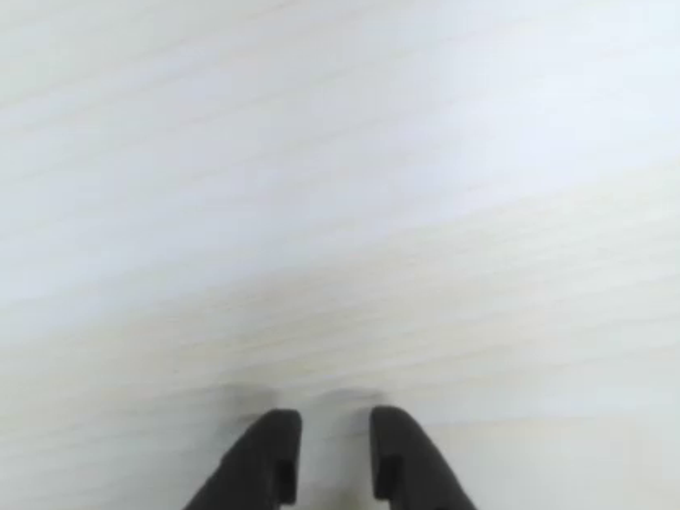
What's the depth to the spot at x=176, y=282?
1: 0.251 meters 2: 0.125 meters 3: 0.357 meters 4: 0.177 meters
2
Estimate depth: the spot at x=493, y=375.
1: 0.128 meters 2: 0.059 meters
1
Is the spot at x=434, y=274 at less than 0.06 meters from the camera?
1: No 2: Yes
1
How far from the spot at x=176, y=282 is the spot at x=199, y=297?
0.006 meters
What distance separates the spot at x=649, y=238 from the camera?
1: 0.186 meters 2: 0.128 meters
2
I'd like the distance from the camera to the spot at x=372, y=98.
1: 0.485 meters 2: 0.245 meters 3: 0.124 meters
3
distance camera the spot at x=384, y=258
1: 0.126 meters 2: 0.208 meters
1
I'd like the distance from the camera to the spot at x=199, y=297.
1: 0.733 meters 2: 0.125 meters 3: 0.406 meters 4: 0.225 meters
2
